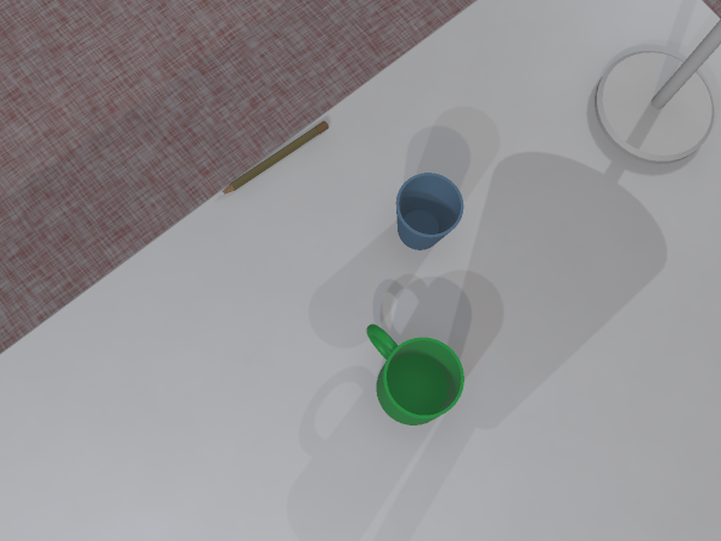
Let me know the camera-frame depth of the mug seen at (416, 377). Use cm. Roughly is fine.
88cm.
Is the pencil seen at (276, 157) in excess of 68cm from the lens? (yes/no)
Yes.
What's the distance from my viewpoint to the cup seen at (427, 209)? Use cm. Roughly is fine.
92cm.
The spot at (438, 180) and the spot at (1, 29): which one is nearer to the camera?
The spot at (438, 180).
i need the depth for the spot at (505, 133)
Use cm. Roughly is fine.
96cm.
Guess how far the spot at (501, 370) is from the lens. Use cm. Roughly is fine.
89cm.
